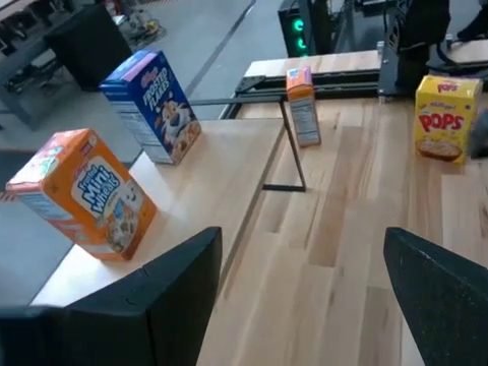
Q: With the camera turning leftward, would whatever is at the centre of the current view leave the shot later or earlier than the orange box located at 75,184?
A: Earlier.
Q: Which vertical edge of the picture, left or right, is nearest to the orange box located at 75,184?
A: Left.
